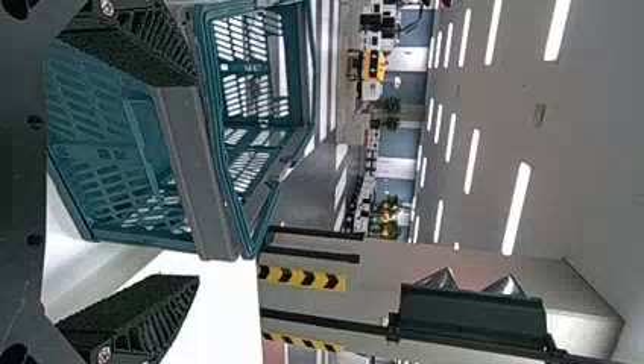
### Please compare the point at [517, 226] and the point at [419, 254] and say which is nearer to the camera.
The point at [419, 254].

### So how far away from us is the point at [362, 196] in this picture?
Approx. 11.10 m.

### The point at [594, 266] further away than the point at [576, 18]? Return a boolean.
False

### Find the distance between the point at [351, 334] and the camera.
Approx. 2.67 m.

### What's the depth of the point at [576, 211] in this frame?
Approx. 2.82 m.

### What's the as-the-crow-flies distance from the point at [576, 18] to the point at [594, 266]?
Approx. 2.30 m.

